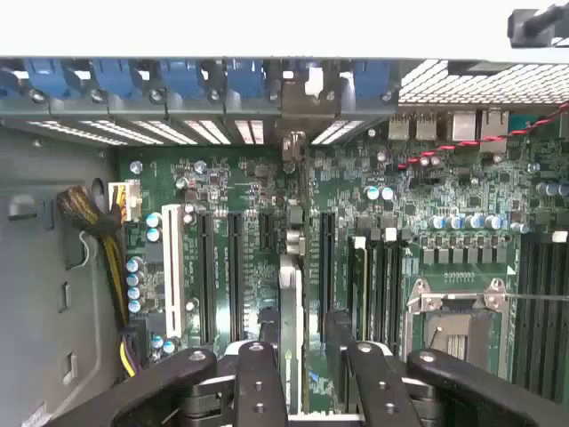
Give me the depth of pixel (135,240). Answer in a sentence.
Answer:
The depth of pixel (135,240) is 9.1 in.
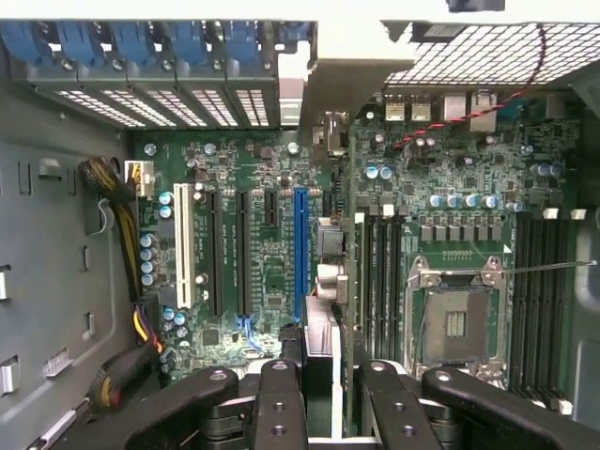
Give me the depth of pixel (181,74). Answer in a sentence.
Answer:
The depth of pixel (181,74) is 6.0 in.
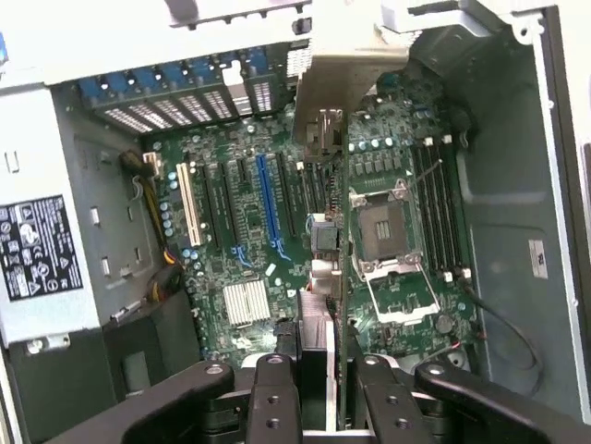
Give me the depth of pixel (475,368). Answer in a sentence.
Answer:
The depth of pixel (475,368) is 16.5 in.
